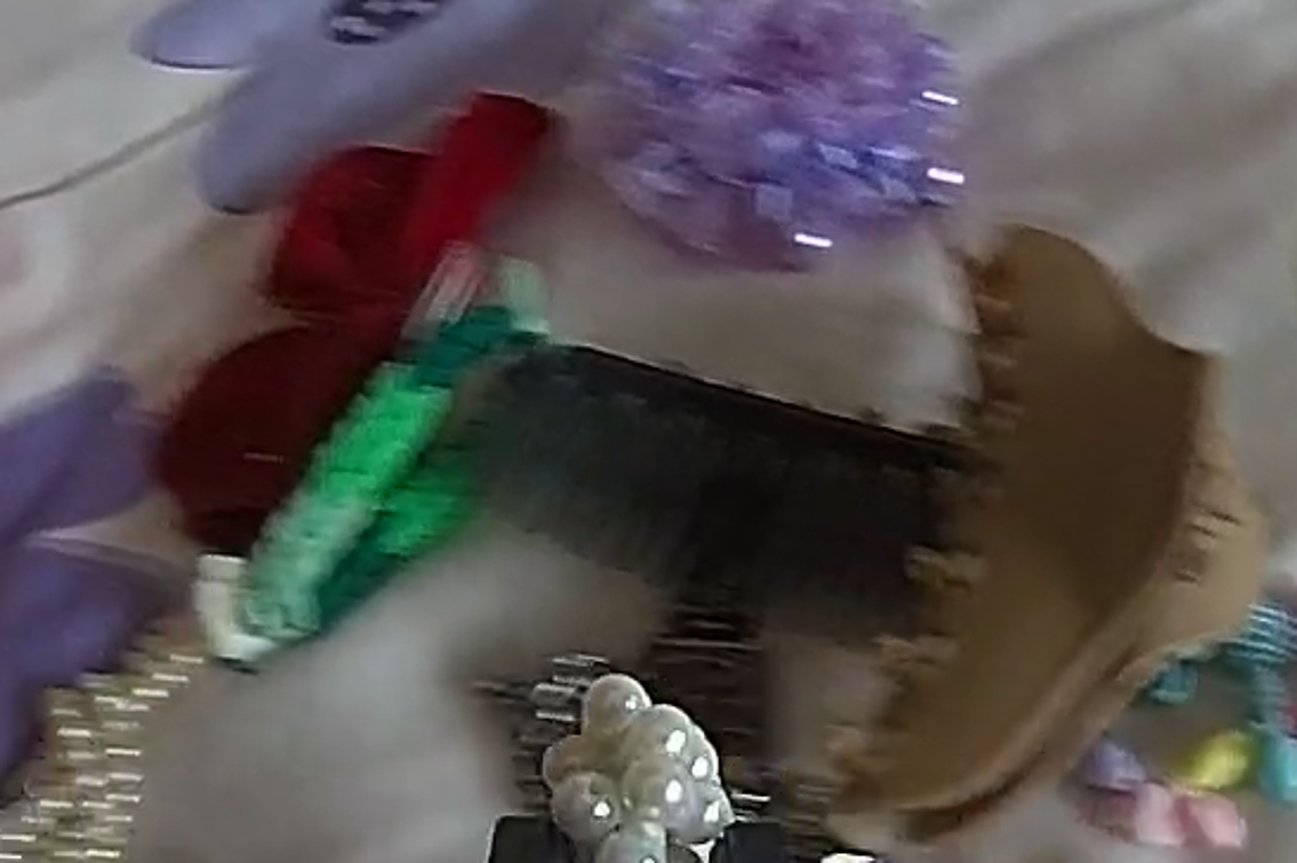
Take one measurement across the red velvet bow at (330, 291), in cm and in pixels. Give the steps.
Actual size: about 11.8 cm
Edge pixels: (175, 503), (472, 98)
Apparent size = sqrt((472 - 175)^2 + (503 - 98)^2) = 502 px
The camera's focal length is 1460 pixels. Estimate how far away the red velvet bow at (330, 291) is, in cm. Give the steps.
Depth = focal length * actual size / apparent size = 1460 * 11.8 / 502 = 34.3 cm
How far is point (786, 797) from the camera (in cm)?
23.7
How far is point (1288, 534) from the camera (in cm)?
24.0
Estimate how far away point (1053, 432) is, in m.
0.23
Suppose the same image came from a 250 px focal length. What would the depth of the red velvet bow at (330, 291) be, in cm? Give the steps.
Depth = focal length * actual size / apparent size = 250 * 11.8 / 502 = 5.9 cm
